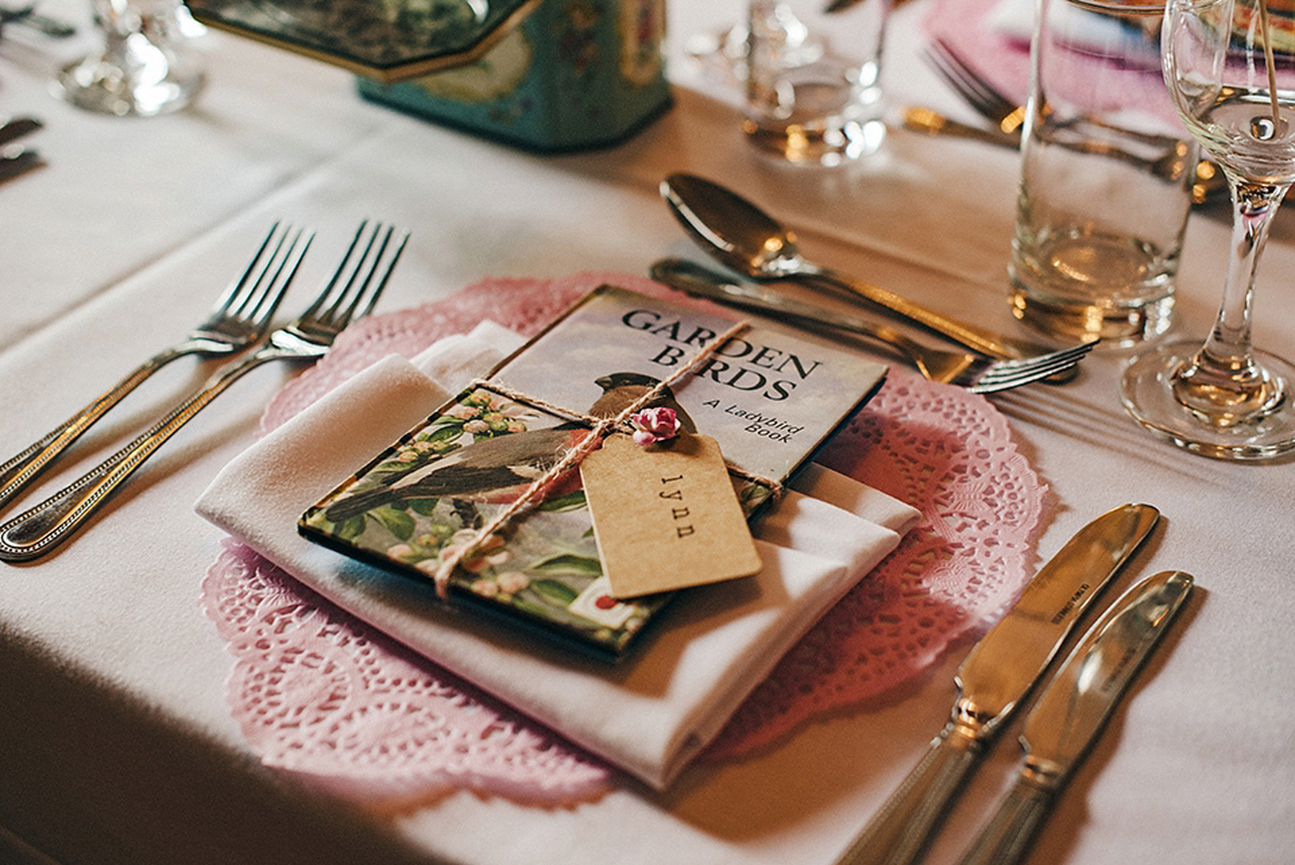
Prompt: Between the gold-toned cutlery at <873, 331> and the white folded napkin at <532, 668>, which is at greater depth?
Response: the gold-toned cutlery

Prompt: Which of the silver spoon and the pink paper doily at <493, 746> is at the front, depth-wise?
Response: the pink paper doily

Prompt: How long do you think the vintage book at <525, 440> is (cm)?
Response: 16.5 cm

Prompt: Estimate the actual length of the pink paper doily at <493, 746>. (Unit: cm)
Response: 23.8 cm

